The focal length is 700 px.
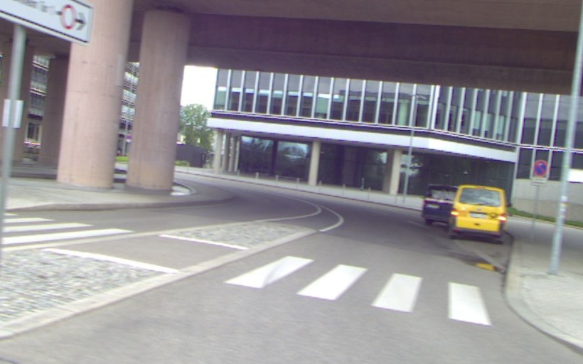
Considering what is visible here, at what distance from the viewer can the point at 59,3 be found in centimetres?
806

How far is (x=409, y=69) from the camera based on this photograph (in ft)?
125

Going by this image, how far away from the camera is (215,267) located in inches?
424

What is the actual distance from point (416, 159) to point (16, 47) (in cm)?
4401

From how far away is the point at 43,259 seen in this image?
365 inches

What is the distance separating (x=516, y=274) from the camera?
1520cm

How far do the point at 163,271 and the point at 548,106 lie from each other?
2633 inches

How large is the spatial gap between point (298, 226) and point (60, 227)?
842cm

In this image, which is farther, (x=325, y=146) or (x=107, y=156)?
(x=325, y=146)

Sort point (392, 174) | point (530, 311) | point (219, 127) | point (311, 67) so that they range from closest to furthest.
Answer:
1. point (530, 311)
2. point (311, 67)
3. point (392, 174)
4. point (219, 127)

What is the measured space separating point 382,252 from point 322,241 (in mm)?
1450

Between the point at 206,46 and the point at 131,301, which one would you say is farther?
the point at 206,46

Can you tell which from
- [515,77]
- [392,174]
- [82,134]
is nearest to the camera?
[82,134]

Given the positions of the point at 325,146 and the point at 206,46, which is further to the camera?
the point at 325,146

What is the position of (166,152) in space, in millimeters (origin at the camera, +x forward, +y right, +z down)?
(29163, -5271, -1199)

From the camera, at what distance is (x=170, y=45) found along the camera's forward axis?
2890cm

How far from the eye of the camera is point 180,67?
29335 mm

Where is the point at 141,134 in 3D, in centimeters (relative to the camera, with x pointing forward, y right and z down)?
(2893, -626, -189)

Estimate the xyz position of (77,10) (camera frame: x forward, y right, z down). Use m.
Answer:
(8.42, -2.61, -2.01)

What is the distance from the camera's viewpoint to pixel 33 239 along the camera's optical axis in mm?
11184

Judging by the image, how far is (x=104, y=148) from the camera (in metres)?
24.5

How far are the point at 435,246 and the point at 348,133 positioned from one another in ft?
155

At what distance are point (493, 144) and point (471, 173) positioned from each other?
14.0ft
